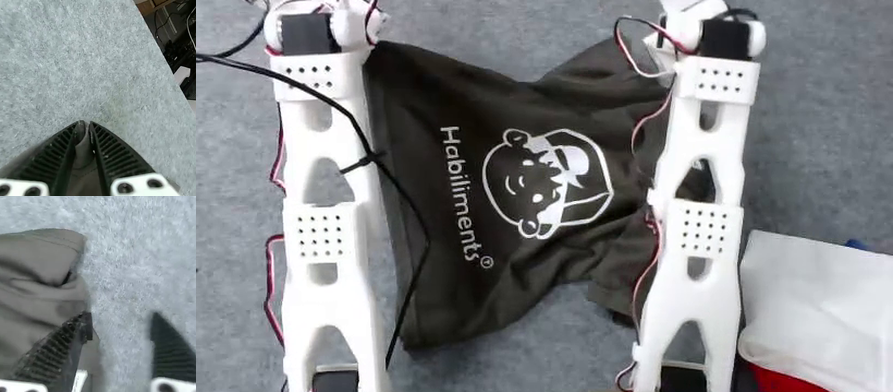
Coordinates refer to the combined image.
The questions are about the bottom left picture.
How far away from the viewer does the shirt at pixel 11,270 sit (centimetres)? 19.5 centimetres
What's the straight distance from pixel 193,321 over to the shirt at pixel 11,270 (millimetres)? 215 millimetres
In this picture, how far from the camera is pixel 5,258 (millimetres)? 190 millimetres
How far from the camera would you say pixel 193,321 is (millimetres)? 257 millimetres
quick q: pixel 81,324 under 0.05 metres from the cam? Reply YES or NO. NO
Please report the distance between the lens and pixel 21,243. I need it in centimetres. 19.5 centimetres
